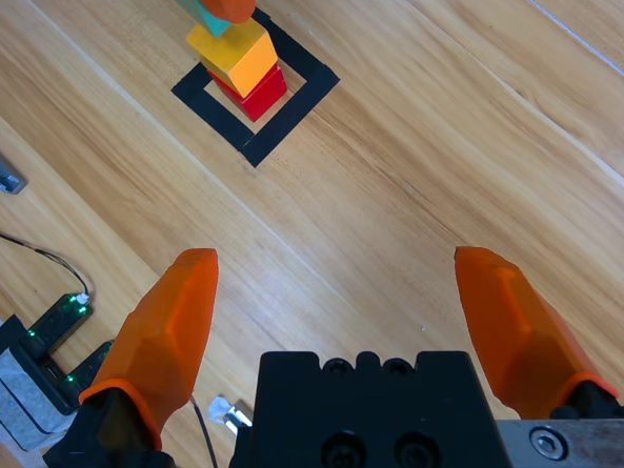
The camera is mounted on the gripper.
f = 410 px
Which is the far one, the spot at (459, 420) or the yellow cube located at (234, 52)?
the yellow cube located at (234, 52)

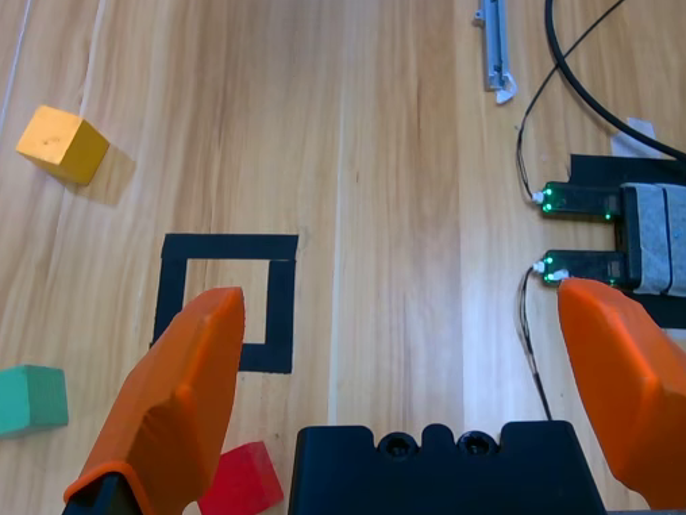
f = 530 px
Which is the far one, the green cube located at (16, 402) or the yellow cube located at (62, 143)?
the yellow cube

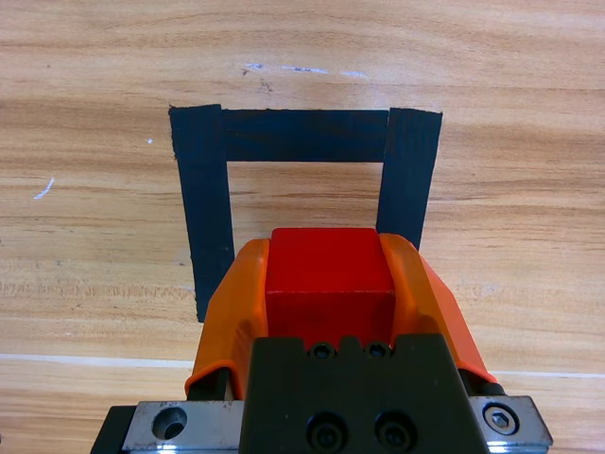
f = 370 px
Which is the far one, the spot at (198, 327) or the red cube located at (329, 284)?
the spot at (198, 327)

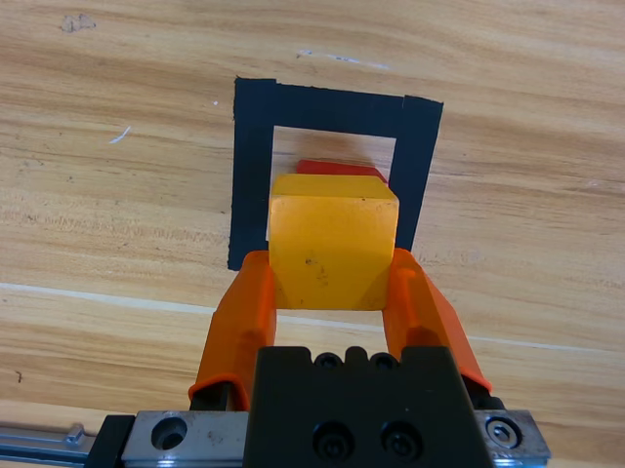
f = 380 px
Which is the far one, the yellow cube located at (332, 254) or the tape square located at (253, 185)?
the tape square

